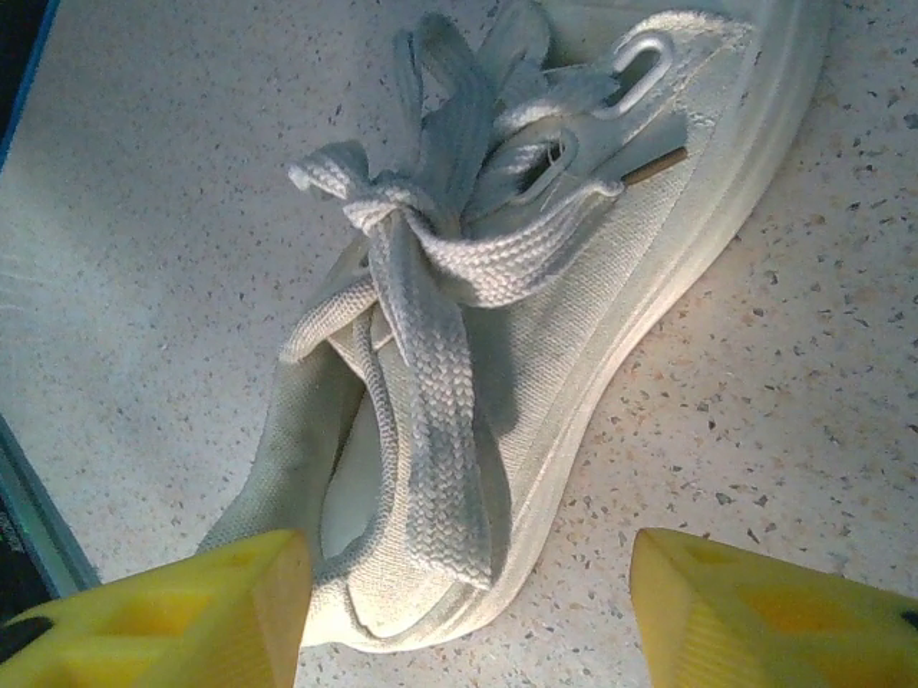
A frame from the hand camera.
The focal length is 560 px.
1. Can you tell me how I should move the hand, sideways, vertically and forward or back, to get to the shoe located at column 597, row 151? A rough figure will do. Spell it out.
Right thirty millimetres, then up fifty-six millimetres, then forward seventy-one millimetres.
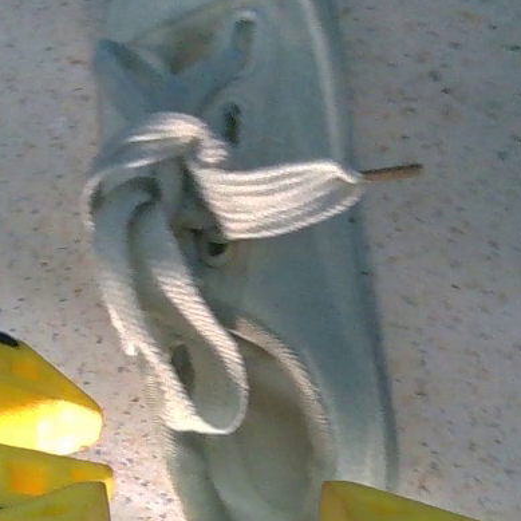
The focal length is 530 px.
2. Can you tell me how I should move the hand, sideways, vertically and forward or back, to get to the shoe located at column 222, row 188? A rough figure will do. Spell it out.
Right three millimetres, then up forty-two millimetres, then forward sixty-six millimetres.
